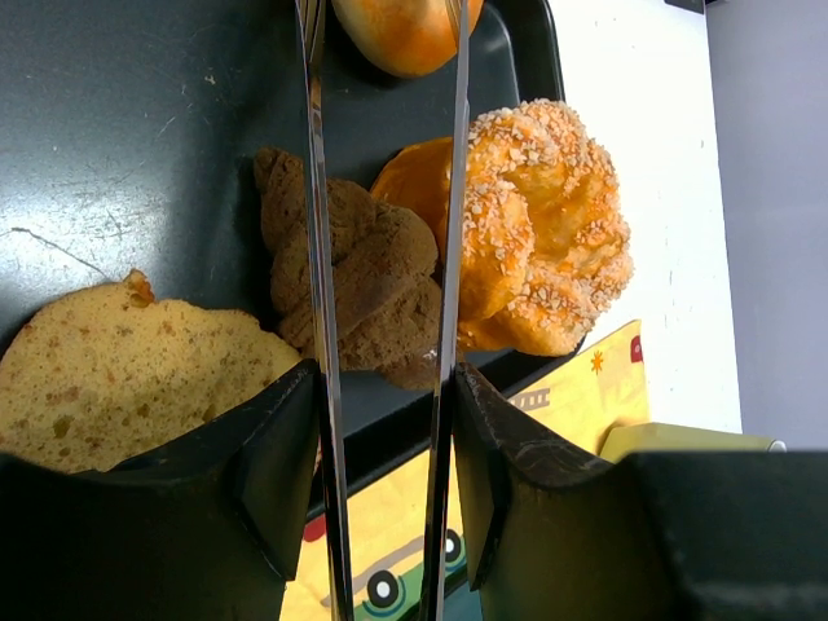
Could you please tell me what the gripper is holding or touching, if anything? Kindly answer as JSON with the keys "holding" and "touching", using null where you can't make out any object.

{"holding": null, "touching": null}

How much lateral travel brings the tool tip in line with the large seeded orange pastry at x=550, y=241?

Seen from the wrist camera, the large seeded orange pastry at x=550, y=241 is offset from the fingertips by 78 millimetres to the right.

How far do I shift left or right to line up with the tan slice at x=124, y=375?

Lining my fingers up with the tan slice at x=124, y=375 takes a sideways move of 82 millimetres to the left.

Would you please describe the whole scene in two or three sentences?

A gripper with two long, shiny metal fingers reaches over a dark tray holding several bread-like and pastry-like items, including a pale tan piece, a brown lumpy one and a glossy orange one with a crumbly topping. Beside the tray is a yellow patterned material with cartoon-like designs. A white surface and a grey area are visible on the right.

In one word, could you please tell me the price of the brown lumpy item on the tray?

Unknown

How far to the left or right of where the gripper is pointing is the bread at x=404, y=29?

In the left-right direction, the bread at x=404, y=29 is displaced from the claw by 4 millimetres to the right.

